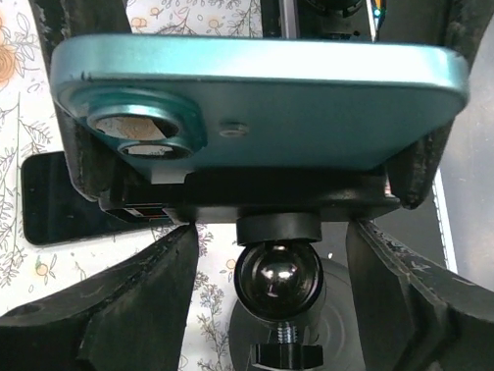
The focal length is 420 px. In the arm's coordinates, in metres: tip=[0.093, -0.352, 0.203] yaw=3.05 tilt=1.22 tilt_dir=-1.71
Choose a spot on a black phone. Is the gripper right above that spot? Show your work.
Black phone: at (63, 218)
Spot straight below the gripper: (271, 229)
Error right in the picture ~ -0.136 m
Error up in the picture ~ 0.042 m
Picture right, in the arm's axes = (cos(yaw), sin(yaw)) = (cos(3.05), sin(3.05)) = (-0.996, 0.091)
Picture up, in the arm's axes = (-sin(yaw), cos(yaw)) = (-0.091, -0.996)
Move = error right * picture right + error up * picture up = -0.136 * (-0.996, 0.091) + 0.042 * (-0.091, -0.996) = (0.132, -0.054) m
Target = tip + move = (0.093, -0.352) + (0.132, -0.054) = (0.225, -0.406) m
Length of the move = sqrt(0.132**2 + (-0.054)**2) = 0.143 m
Lined up (within 0.02 m)? 0.143 >= 0.02, so no
